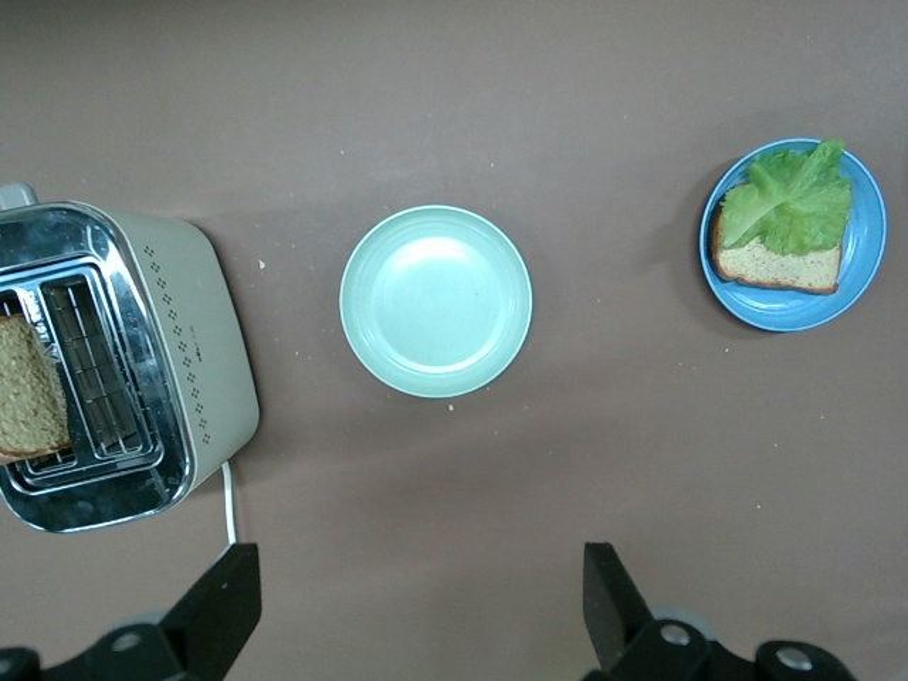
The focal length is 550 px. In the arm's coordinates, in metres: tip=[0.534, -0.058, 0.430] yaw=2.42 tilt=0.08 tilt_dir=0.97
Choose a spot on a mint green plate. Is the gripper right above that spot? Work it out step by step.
Mint green plate: at (436, 294)
Spot straight below the gripper: (444, 336)
Error right in the image ≈ -0.008 m
Error up in the image ≈ 0.044 m
Image right, in the arm's axes = (cos(yaw), sin(yaw)) = (cos(2.42), sin(2.42)) = (-0.751, 0.661)
Image up, in the arm's axes = (-sin(yaw), cos(yaw)) = (-0.661, -0.751)
Move = error right × image right + error up × image up = -0.008 × (-0.751, 0.661) + 0.044 × (-0.661, -0.751) = (-0.023, -0.038) m
New position = tip + move = (0.534, -0.058) + (-0.023, -0.038) = (0.511, -0.096) m
Distance to move = √((-0.023)² + (-0.038)²) = 0.044 m
Lined up (within 0.02 m)? 0.044 ≥ 0.02, so no
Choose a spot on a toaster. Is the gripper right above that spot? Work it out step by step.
Toaster: at (121, 291)
Spot straight below the gripper: (444, 336)
Error right in the image ≈ -0.236 m
Error up in the image ≈ 0.065 m
Image right, in the arm's axes = (cos(yaw), sin(yaw)) = (cos(2.42), sin(2.42)) = (-0.751, 0.661)
Image up, in the arm's axes = (-sin(yaw), cos(yaw)) = (-0.661, -0.751)
Move = error right × image right + error up × image up = -0.236 × (-0.751, 0.661) + 0.065 × (-0.661, -0.751) = (0.134, -0.205) m
New position = tip + move = (0.534, -0.058) + (0.134, -0.205) = (0.668, -0.263) m
Distance to move = √(0.134² + (-0.205)²) = 0.245 m
Lined up (within 0.02 m)? 0.245 ≥ 0.02, so no
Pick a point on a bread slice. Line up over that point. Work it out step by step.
Bread slice: at (33, 403)
Spot straight below the gripper: (444, 336)
Error right in the image ≈ -0.307 m
Error up in the image ≈ -0.017 m
Image right, in the arm's axes = (cos(yaw), sin(yaw)) = (cos(2.42), sin(2.42)) = (-0.751, 0.661)
Image up, in the arm's axes = (-sin(yaw), cos(yaw)) = (-0.661, -0.751)
Move = error right × image right + error up × image up = -0.307 × (-0.751, 0.661) + (-0.017) × (-0.661, -0.751) = (0.242, -0.190) m
New position = tip + move = (0.534, -0.058) + (0.242, -0.190) = (0.776, -0.248) m
Distance to move = √(0.242² + (-0.190)²) = 0.308 m
Lined up to begin with (within 0.02 m)? 0.308 ≥ 0.02, so no
